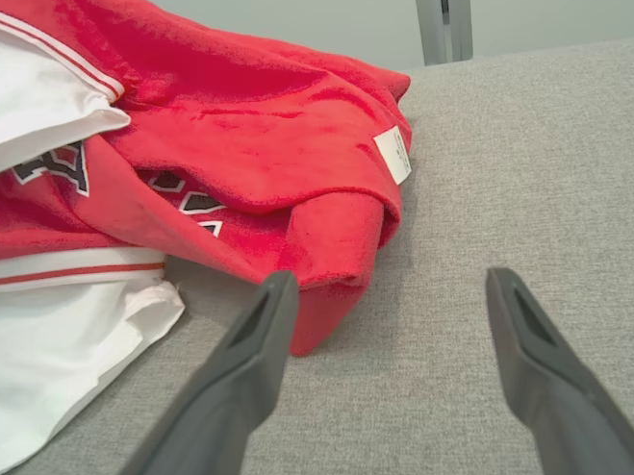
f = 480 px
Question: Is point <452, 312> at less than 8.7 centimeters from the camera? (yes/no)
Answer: no

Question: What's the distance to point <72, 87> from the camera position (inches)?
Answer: 10.4

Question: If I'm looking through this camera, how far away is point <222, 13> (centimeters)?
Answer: 75.5

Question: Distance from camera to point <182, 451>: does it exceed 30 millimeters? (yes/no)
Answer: yes

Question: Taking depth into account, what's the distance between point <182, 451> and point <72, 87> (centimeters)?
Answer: 24.9

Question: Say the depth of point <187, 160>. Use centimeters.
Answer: 24.5

